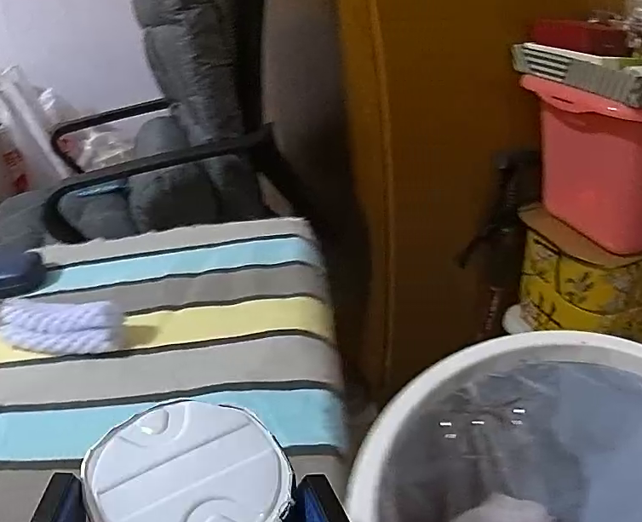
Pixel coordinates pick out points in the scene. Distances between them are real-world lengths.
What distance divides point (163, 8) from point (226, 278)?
1.129 ft

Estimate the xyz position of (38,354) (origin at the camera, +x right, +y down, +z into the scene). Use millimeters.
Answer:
(-208, 66, 344)

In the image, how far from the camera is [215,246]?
0.475 metres

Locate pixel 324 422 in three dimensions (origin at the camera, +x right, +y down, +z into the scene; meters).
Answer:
(0.004, 0.086, 0.274)

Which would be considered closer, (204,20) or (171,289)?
(171,289)

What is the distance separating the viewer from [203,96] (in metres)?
0.587

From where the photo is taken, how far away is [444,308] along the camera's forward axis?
83.3 cm

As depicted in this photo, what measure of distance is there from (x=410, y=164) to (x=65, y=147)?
0.781 meters

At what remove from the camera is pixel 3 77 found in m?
0.994

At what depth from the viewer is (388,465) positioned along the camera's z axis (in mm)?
231

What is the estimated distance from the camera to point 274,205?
722mm

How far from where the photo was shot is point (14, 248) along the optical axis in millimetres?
644

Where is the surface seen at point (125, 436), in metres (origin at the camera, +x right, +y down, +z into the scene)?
(-0.045, 0.041, 0.111)

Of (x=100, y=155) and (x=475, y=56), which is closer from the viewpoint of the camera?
(x=475, y=56)

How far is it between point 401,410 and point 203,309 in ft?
0.607

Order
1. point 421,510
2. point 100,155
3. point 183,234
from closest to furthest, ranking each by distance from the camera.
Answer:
point 421,510
point 183,234
point 100,155

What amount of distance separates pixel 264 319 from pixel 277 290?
4.0 cm

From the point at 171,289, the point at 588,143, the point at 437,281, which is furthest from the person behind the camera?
the point at 437,281

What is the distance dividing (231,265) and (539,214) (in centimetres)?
51.6

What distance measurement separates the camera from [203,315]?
37.4 centimetres

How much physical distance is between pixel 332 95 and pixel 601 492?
614mm

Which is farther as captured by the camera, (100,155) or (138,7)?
(100,155)

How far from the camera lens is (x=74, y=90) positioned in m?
1.183
